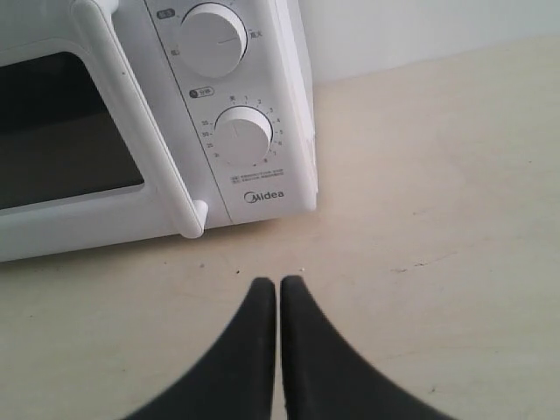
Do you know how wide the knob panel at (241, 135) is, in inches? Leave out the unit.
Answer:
1.7
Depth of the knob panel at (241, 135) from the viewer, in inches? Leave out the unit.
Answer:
13.0
